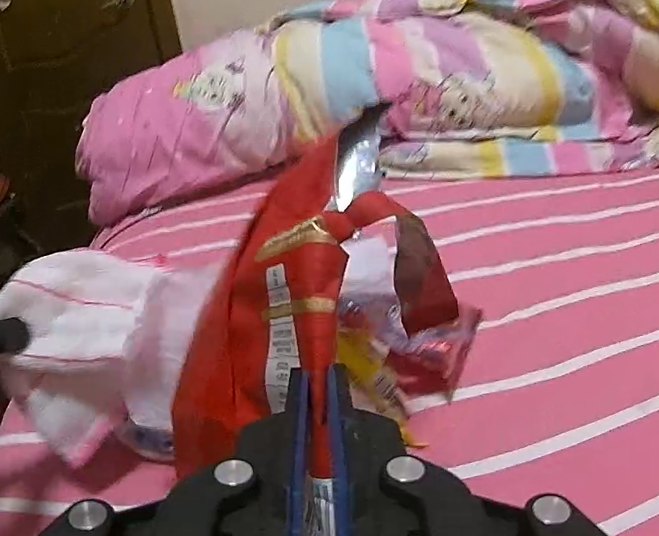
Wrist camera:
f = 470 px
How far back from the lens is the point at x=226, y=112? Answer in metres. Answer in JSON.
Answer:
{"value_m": 0.621}
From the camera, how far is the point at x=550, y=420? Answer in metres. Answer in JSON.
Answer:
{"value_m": 0.262}
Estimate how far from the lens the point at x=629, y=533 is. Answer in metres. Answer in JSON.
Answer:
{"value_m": 0.182}
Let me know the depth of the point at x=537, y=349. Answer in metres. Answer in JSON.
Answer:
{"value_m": 0.318}
